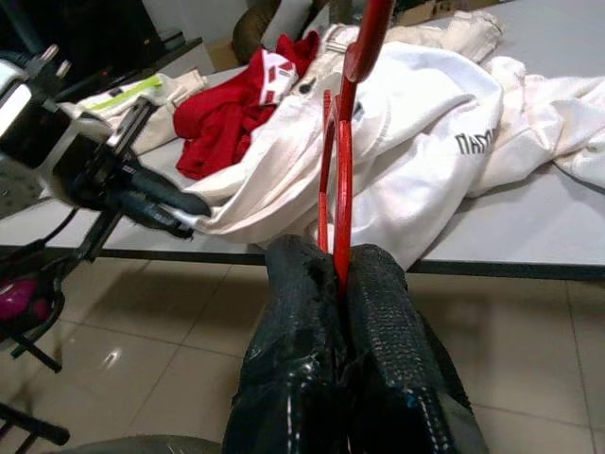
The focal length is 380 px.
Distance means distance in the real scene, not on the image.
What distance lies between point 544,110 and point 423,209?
0.471ft

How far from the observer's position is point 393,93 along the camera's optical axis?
327 millimetres

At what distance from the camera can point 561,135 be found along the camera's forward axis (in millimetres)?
319

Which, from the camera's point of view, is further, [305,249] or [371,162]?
[371,162]

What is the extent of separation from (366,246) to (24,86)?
0.226 metres

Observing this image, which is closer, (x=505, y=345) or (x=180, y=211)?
(x=180, y=211)

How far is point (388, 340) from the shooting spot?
60 mm

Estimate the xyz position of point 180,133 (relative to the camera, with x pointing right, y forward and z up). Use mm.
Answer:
(-197, 614, 145)

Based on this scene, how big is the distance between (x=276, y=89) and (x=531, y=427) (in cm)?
85.1

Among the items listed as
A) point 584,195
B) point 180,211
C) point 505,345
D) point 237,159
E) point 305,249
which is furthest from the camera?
point 505,345

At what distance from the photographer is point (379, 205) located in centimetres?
29.2

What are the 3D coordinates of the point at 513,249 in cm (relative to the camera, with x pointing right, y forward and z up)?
(15.6, 28.1, -1.9)

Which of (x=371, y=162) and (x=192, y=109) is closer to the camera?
(x=371, y=162)

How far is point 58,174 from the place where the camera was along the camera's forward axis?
0.799 ft

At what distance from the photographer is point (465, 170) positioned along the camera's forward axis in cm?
30.3

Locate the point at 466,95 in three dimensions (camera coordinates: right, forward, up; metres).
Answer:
(0.136, 0.316, 0.107)

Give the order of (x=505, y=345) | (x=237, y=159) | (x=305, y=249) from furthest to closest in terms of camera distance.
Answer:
1. (x=505, y=345)
2. (x=237, y=159)
3. (x=305, y=249)

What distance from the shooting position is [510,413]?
82.7cm

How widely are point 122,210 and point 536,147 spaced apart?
0.314 m

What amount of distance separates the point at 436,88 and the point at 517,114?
70 mm

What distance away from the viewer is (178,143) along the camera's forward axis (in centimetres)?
70.4

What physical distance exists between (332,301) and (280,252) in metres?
0.020

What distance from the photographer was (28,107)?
0.214 m
